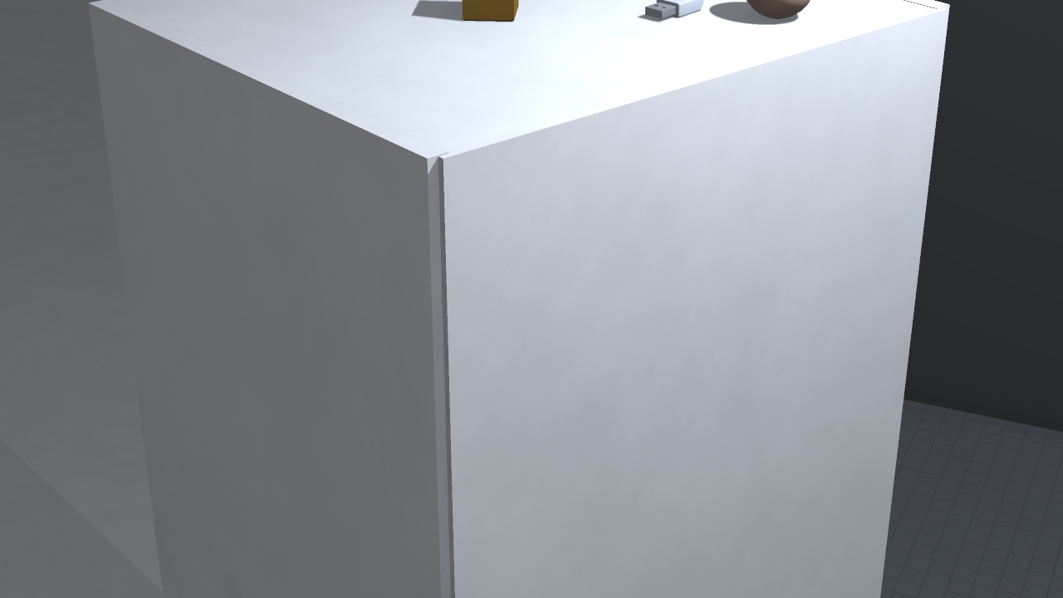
Input: Could you estimate how far the plug @ x=673, y=8 is from the camera in m? Tell me briefly.
Output: The range from the camera to the plug @ x=673, y=8 is 0.871 m.
Input: What distance is there between point x=821, y=590 and point x=939, y=564 in m? Tell me briefly.
Output: The direct distance between point x=821, y=590 and point x=939, y=564 works out to 0.303 m.
Input: How far away does point x=814, y=596 sit from the point where this was shot in m? Tell me briefly.
Output: Along the camera's viewing axis, point x=814, y=596 is 1.012 m out.
Input: Using depth, how far is point x=795, y=25 from the plug @ x=673, y=8 in m? Tell me briefly.
Output: Taking depth into account, point x=795, y=25 and the plug @ x=673, y=8 are 0.066 m apart.
